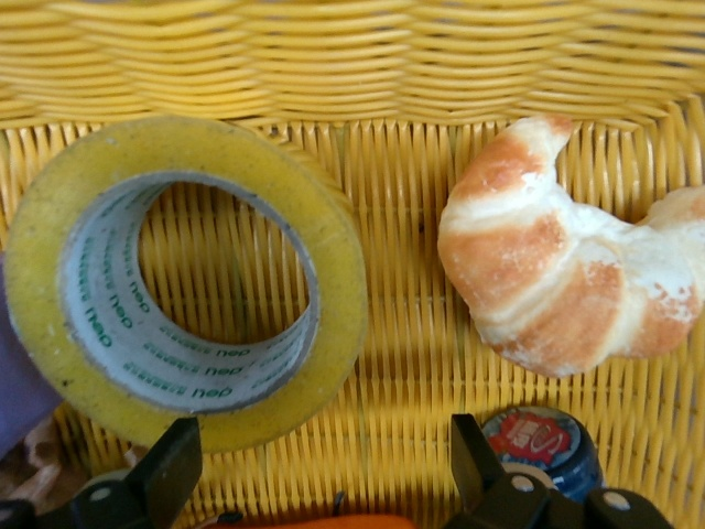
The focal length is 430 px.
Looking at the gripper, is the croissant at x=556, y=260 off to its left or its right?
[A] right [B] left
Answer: A
